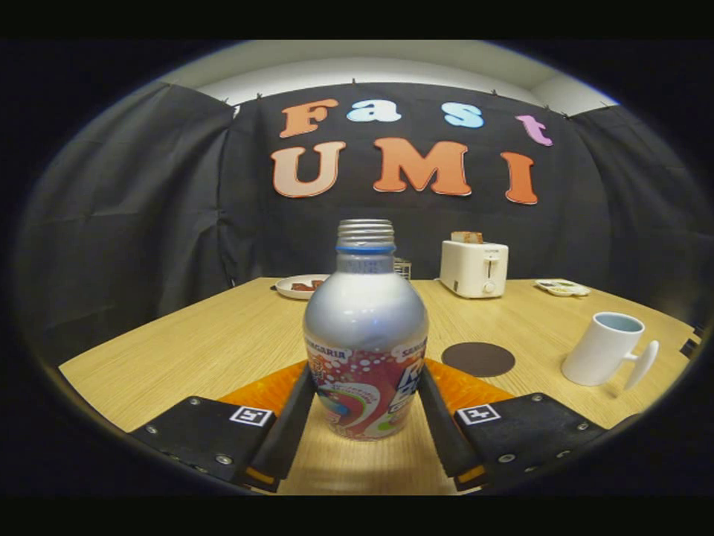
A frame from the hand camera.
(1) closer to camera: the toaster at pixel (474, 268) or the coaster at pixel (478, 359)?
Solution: The coaster is in front.
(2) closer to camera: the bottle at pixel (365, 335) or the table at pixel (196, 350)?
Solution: The bottle is in front.
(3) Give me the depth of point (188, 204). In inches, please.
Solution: 28.5 in.
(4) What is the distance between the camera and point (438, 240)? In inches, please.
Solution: Maybe 29.4 in.
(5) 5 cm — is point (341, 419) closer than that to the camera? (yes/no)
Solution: No
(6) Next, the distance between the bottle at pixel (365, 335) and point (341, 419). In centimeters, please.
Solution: Around 7.4 cm, point to point.
